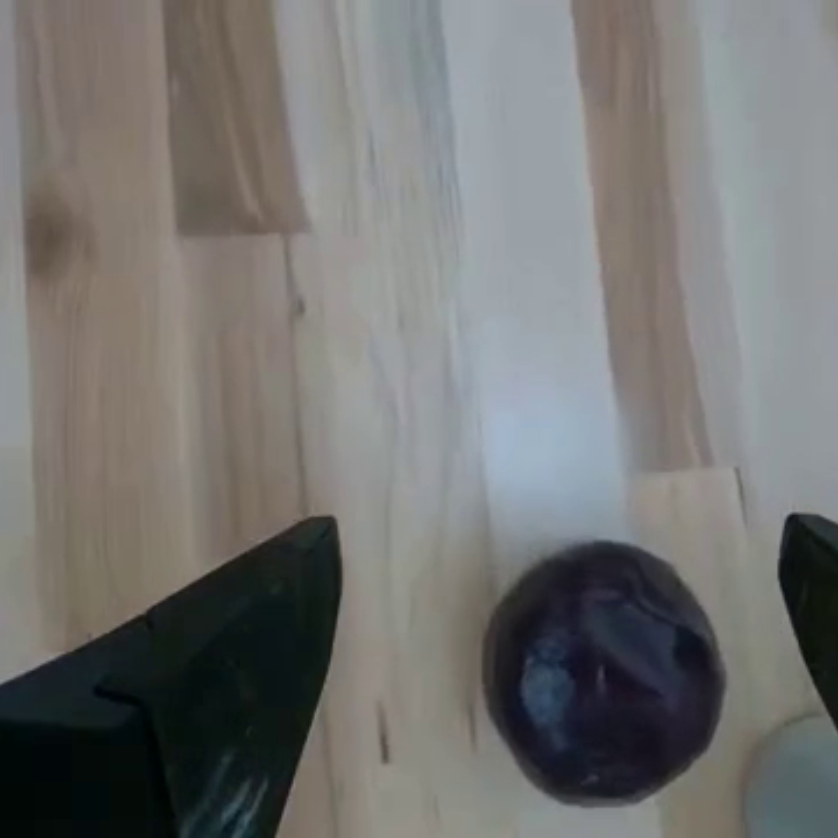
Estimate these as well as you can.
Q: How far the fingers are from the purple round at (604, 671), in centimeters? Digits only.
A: 8.3
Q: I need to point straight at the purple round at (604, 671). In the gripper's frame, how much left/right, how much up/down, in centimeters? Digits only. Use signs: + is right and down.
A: (1.5, 6.3)
